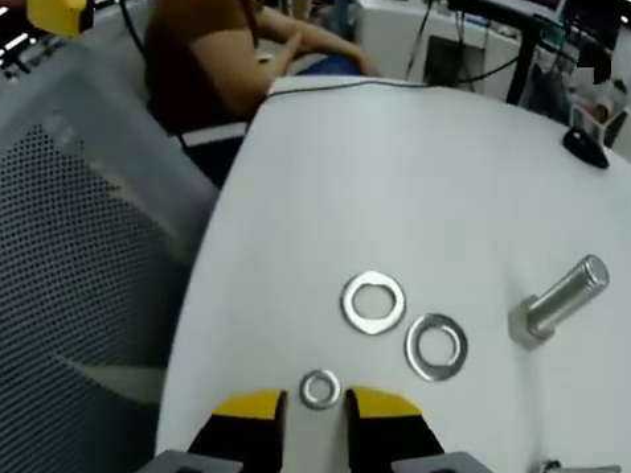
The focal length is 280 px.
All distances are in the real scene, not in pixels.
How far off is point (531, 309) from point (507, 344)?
0.024m

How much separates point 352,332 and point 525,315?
102 millimetres

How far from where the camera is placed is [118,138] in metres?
0.134

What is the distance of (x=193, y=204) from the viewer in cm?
19.2

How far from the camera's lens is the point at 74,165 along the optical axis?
0.109 m

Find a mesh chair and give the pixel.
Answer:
[17,301]

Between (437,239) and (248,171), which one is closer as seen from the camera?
(437,239)

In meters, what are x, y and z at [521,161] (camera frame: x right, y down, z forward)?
(0.220, -0.086, 0.233)

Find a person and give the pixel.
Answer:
(222, 58)

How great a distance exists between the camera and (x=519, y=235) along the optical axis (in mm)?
172

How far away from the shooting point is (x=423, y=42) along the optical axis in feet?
4.647

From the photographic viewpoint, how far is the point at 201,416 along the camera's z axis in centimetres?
10.9

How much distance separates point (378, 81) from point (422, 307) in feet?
1.005

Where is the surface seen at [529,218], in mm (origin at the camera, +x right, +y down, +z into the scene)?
(178, -20, 183)

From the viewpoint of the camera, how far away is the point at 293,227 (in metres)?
0.181

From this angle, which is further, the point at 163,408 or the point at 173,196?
the point at 173,196

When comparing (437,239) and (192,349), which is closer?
(192,349)

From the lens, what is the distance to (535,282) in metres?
0.148

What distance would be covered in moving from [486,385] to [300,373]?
0.326ft
